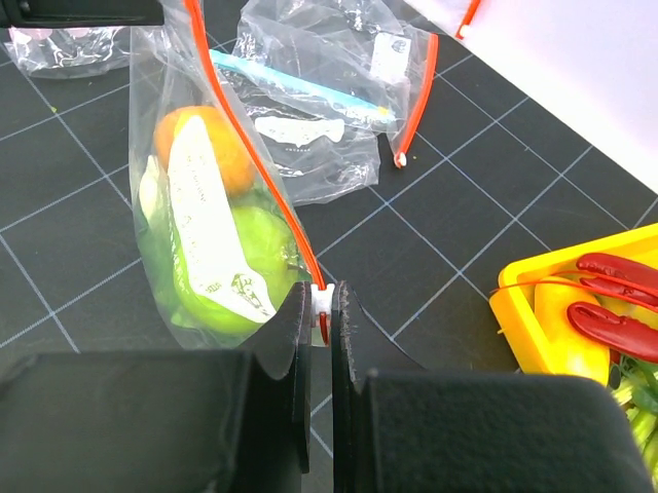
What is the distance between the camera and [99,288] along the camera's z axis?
1.197 feet

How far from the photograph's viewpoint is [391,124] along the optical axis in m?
0.45

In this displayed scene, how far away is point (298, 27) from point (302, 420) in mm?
508

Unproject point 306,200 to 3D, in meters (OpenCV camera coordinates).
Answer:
(-0.025, -0.047, 0.419)

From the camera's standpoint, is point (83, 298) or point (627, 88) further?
point (627, 88)

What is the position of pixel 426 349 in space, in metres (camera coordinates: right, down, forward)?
(0.090, 0.098, 0.381)

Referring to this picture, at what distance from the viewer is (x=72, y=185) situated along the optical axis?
0.41 meters

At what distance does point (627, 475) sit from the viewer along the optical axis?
0.094 feet

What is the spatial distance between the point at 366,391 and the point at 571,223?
20.35 inches

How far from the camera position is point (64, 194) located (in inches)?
15.79

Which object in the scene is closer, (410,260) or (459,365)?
(459,365)

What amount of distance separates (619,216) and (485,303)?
23.1 centimetres

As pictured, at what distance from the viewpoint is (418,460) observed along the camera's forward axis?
1.22 inches

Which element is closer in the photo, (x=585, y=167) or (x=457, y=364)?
(x=457, y=364)

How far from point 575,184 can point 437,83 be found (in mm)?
223

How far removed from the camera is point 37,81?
45.9cm

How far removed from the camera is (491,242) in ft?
1.46
